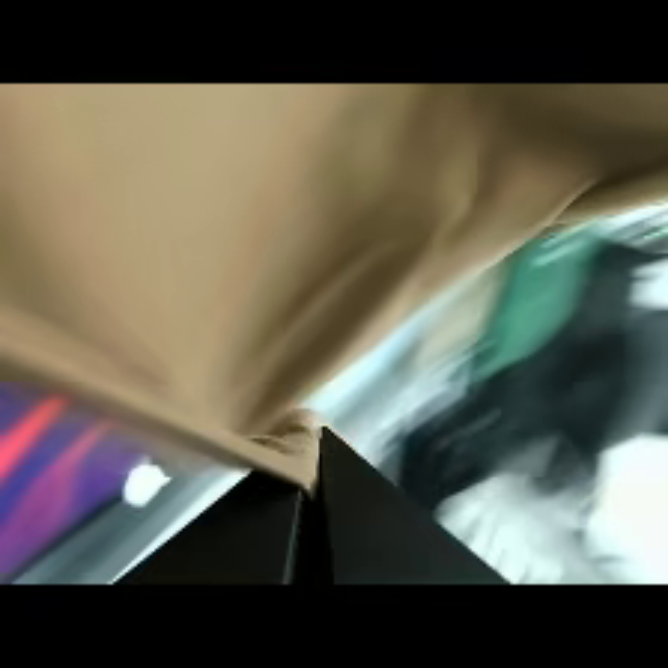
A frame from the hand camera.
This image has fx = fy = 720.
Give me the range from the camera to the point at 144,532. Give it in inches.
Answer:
17.3
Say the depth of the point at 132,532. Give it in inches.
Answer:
16.9
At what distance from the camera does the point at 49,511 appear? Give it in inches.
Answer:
14.4
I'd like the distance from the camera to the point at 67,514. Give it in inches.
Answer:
14.9
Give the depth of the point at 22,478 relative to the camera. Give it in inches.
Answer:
13.6
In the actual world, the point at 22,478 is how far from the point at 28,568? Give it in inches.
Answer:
2.0
